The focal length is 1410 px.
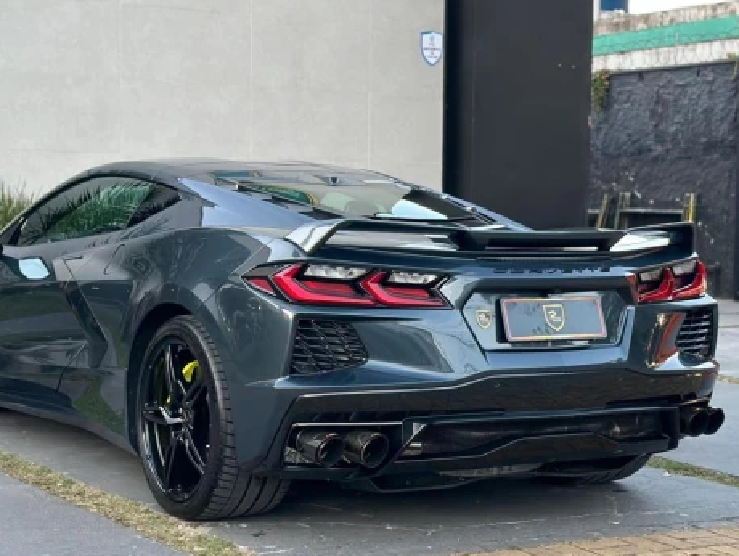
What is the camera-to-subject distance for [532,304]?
4.95 m

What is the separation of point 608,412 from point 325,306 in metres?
1.14

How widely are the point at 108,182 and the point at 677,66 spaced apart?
12869 mm

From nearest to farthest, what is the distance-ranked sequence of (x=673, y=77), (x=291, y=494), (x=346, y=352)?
(x=346, y=352)
(x=291, y=494)
(x=673, y=77)

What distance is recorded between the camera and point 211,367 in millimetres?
4900

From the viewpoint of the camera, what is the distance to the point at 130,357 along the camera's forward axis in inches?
216

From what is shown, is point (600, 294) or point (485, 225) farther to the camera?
point (485, 225)

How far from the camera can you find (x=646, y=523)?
5509mm

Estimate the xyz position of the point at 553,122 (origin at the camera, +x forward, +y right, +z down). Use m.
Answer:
(14.16, 1.84, -1.55)

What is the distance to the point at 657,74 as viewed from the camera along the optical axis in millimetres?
18242

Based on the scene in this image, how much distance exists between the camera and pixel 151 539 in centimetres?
495

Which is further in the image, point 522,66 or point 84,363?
point 522,66

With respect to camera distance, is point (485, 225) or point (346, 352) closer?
point (346, 352)

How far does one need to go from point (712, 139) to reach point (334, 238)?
1335 centimetres

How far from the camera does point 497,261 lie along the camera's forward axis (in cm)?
497

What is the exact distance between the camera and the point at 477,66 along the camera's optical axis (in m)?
14.7

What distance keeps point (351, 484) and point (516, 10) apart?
10.0 m

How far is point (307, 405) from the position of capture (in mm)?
4668

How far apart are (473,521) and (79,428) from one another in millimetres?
2066

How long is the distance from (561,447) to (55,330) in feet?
7.71

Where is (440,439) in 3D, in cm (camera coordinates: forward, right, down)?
(481, 24, 55)

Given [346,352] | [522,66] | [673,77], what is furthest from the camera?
[673,77]

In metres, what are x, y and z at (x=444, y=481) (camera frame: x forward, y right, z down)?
(5.02, 0.27, 0.72)
